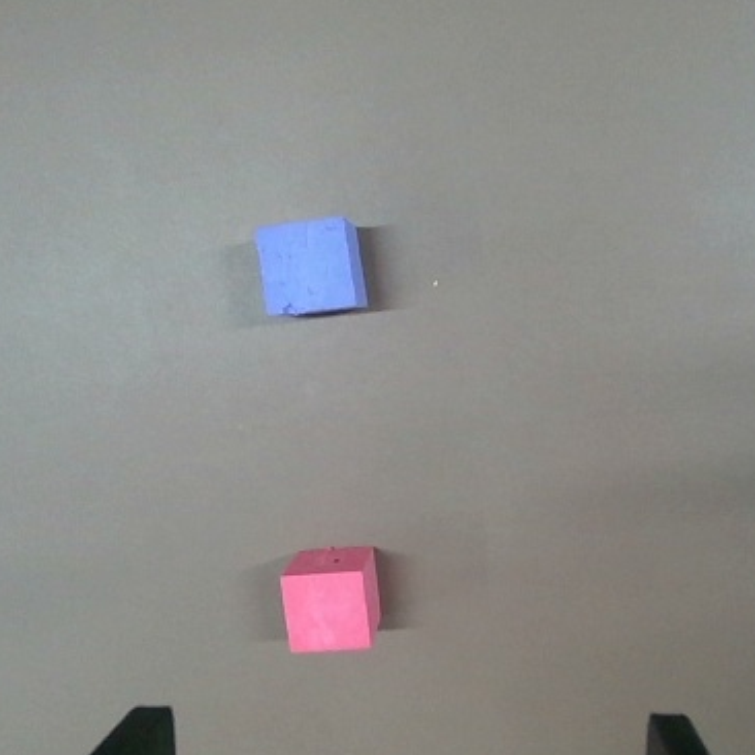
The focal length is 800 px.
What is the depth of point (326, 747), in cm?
65.9
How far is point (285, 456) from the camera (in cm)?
61.6
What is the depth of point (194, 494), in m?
0.62
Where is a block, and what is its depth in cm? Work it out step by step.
Position in the image: (312, 267)
Endpoints: (262, 274), (360, 260)
Apparent size = sqrt((360 - 262)**2 + (274 - 260)**2) = 99 px
Physical size ~ 6.6 cm
Distance from the camera = focal length * physical size / apparent size = 800 * 6.6 / 99 = 53.3 cm
